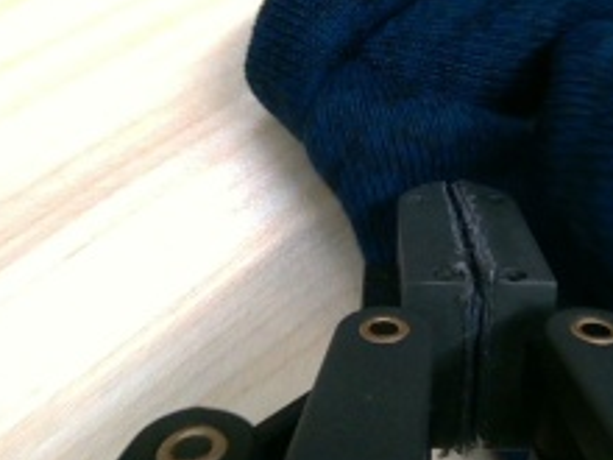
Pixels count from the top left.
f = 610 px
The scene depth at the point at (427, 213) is 9.1 cm.
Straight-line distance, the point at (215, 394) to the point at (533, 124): 7.8 cm.
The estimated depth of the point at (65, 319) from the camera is 12.8 cm.
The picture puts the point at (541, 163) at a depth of 9.1 cm.
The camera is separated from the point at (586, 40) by 8.9 cm.
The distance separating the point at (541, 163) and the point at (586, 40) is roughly 2.1 cm.
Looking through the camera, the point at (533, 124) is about 9.7 cm away.
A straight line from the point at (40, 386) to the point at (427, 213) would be 8.2 cm long.
